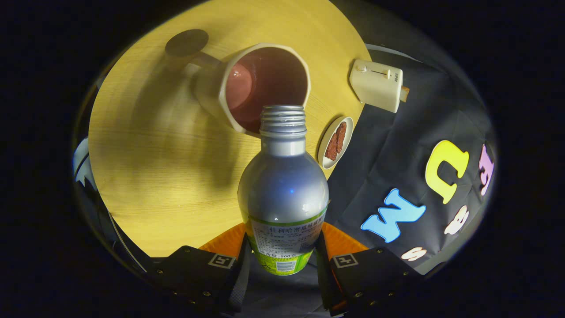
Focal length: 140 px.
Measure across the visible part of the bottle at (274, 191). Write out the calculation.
Physical size ≈ 5.7 cm
Opposite edges: (238, 199), (326, 180)
Apparent size = sqrt((326 - 238)^2 + (199 - 180)^2) = 90 px
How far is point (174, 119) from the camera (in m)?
0.13
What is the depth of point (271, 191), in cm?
7.5
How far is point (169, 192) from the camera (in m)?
0.17
